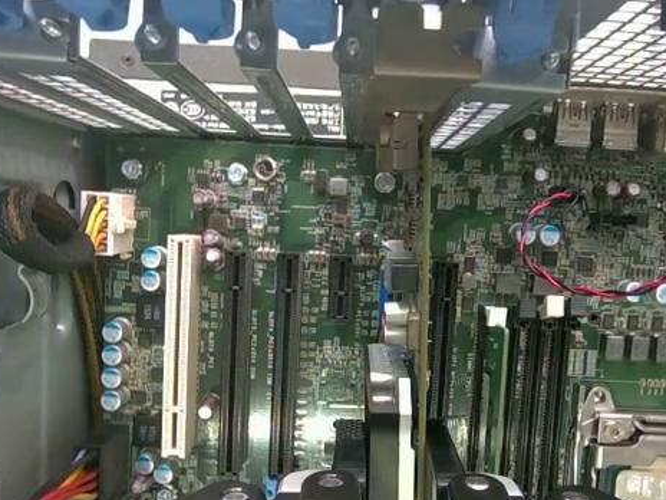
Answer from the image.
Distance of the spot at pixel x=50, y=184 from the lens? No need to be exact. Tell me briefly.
Its depth is about 8 inches.
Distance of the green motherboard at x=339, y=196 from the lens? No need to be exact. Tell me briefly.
Its depth is about 9 inches.
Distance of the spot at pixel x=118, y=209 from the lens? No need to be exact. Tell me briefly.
Its depth is about 8 inches.
